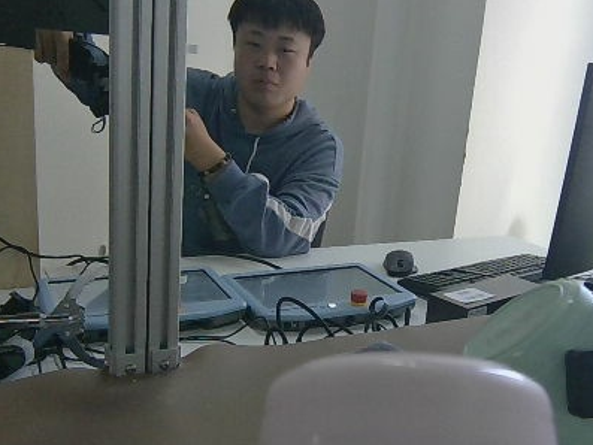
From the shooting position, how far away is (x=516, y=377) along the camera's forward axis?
4.72 inches

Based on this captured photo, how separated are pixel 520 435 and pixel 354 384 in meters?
0.029

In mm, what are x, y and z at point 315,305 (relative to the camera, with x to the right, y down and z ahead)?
(32, 135, 1126)

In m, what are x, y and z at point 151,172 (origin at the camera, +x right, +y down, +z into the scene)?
(-0.130, -0.045, 0.641)

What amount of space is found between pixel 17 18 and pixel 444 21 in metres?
1.629

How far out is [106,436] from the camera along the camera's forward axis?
0.572 metres

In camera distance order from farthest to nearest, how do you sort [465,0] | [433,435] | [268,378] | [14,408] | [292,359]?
[465,0] > [292,359] > [268,378] > [14,408] > [433,435]

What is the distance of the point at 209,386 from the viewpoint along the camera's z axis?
667 mm

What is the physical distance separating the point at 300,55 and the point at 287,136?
0.204 metres

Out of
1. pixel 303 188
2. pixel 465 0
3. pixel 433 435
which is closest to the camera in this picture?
pixel 433 435

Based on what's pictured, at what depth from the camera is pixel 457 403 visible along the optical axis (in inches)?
4.38

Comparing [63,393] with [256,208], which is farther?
[256,208]

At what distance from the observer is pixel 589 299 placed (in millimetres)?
244

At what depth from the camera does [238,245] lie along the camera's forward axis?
4.857 feet

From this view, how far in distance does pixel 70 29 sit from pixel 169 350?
0.680 m

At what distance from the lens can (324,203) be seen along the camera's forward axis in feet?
5.194

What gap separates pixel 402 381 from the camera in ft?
0.369

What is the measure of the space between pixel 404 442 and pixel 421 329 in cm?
77.1

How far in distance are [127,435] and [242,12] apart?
42.34 inches

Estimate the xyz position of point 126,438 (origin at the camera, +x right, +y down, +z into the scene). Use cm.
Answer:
(-13.9, 17.7, 57.1)

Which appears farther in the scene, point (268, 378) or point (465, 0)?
point (465, 0)

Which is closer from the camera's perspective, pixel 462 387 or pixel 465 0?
pixel 462 387

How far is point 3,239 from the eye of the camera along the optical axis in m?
1.171
